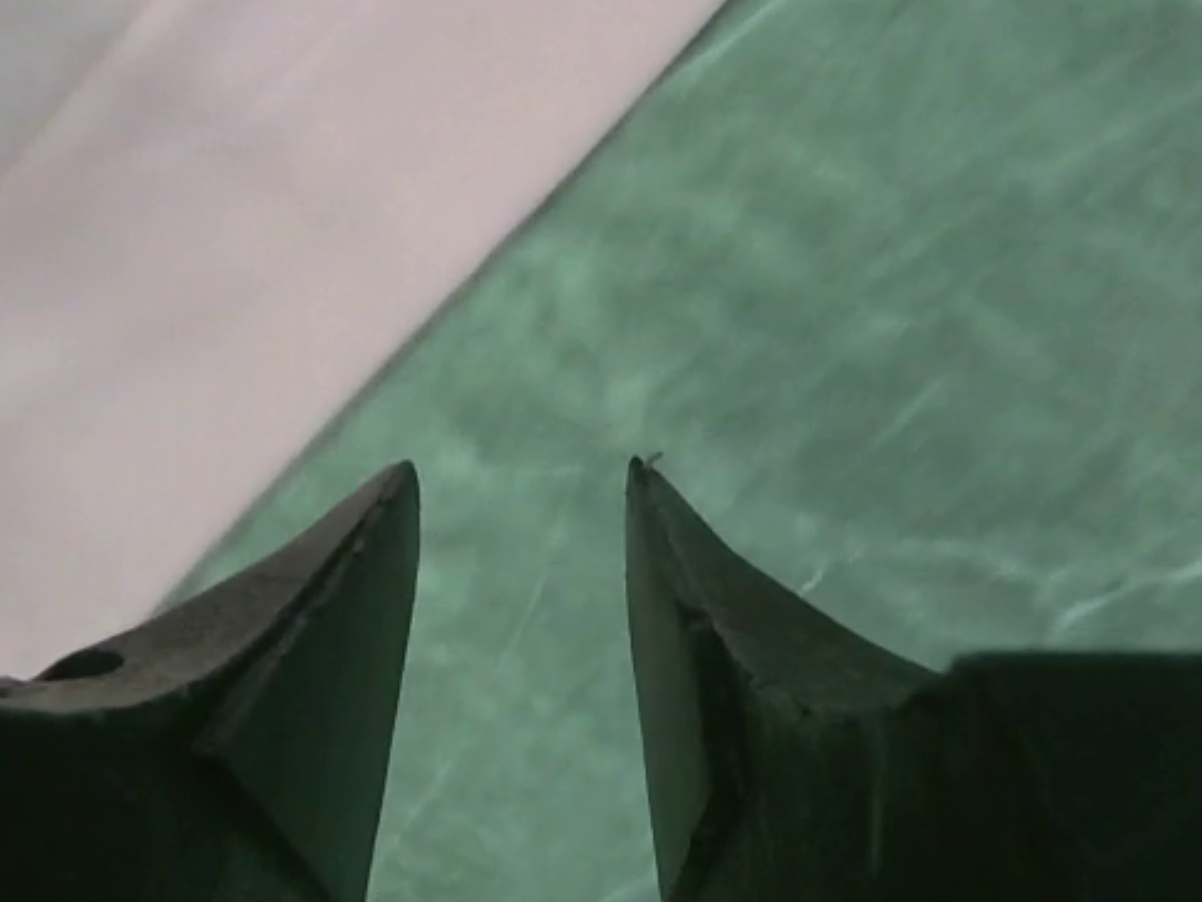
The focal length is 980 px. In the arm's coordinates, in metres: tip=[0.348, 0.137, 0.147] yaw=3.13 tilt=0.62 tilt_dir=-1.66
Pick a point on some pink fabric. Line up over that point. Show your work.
Pink fabric: pixel (311, 100)
Where the gripper would land: (514, 313)
Offset right in the picture ≈ -0.054 m
Offset up in the picture ≈ 0.059 m
Picture right, in the arm's axes = (cos(yaw), sin(yaw)) = (cos(3.13), sin(3.13)) = (-1.000, 0.012)
Picture up, in the arm's axes = (-sin(yaw), cos(yaw)) = (-0.012, -1.000)
Move = offset right * picture right + offset up * picture up = -0.054 * (-1.000, 0.012) + 0.059 * (-0.012, -1.000) = (0.053, -0.060) m
Goal = tip + move = (0.348, 0.137) + (0.053, -0.060) = (0.401, 0.077) m
Length of the move = sqrt(0.053^2 + (-0.060)^2) = 0.080 m
Lined up before the move (within 0.02 m)? 0.080 >= 0.02, so no
